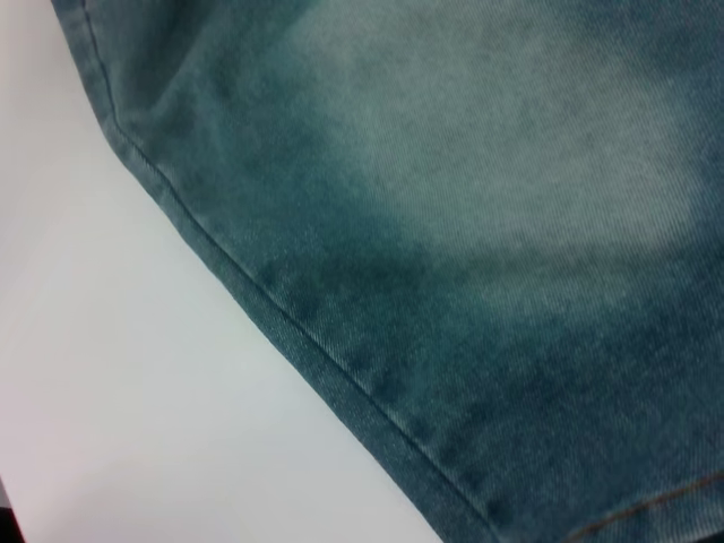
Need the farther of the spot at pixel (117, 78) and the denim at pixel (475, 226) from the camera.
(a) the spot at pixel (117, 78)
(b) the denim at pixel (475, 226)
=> (a)
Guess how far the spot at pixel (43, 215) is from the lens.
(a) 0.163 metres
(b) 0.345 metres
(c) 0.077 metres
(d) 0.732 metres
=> (b)
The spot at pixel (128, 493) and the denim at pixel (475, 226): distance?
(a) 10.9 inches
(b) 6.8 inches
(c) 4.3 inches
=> (b)
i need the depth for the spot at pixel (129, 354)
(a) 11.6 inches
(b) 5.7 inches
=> (a)
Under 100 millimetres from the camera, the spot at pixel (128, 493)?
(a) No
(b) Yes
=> (a)
